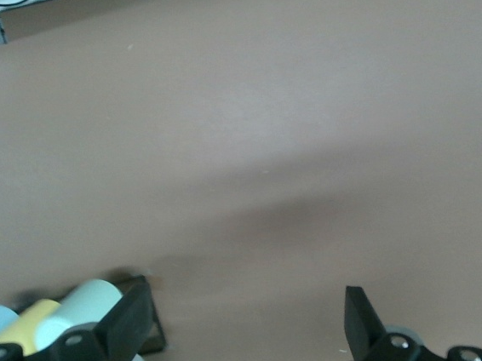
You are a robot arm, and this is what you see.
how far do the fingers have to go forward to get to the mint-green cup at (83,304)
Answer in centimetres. ~24.2 centimetres.
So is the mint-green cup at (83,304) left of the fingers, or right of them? Left.
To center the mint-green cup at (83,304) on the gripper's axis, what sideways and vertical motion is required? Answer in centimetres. 22.9 centimetres left; 13.7 centimetres down.
